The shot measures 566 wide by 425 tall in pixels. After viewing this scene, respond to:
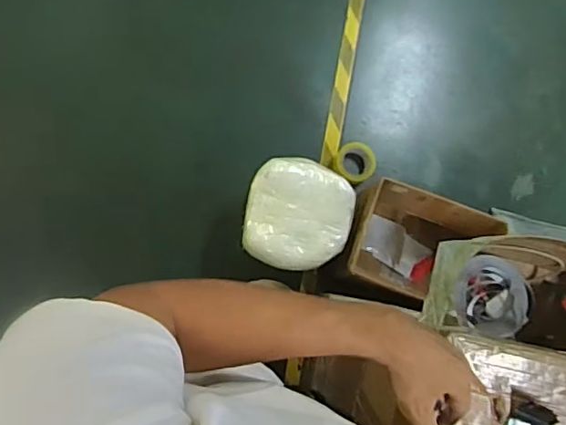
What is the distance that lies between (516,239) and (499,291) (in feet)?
0.36

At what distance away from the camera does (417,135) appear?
5.460 ft

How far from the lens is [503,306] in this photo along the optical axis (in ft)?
2.89

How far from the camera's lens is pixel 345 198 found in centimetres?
140.2

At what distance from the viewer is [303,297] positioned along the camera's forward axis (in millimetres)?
503

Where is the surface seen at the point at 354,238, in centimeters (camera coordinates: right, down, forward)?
(17.6, 6.8, 143.8)

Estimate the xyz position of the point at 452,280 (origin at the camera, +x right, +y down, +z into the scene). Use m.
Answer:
(0.232, 0.096, 0.797)

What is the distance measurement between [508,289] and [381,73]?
0.97 metres

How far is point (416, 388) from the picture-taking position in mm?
547

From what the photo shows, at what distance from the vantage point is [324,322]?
20.22 inches

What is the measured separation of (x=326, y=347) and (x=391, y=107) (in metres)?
1.28

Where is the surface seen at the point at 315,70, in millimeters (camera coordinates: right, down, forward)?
(90, -408, 1656)

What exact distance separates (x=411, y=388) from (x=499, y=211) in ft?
3.98

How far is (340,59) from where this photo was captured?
5.432 ft

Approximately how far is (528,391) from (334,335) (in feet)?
1.18

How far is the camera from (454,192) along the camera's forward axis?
1.65 m

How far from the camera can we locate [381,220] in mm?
1602

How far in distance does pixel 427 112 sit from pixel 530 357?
40.83 inches
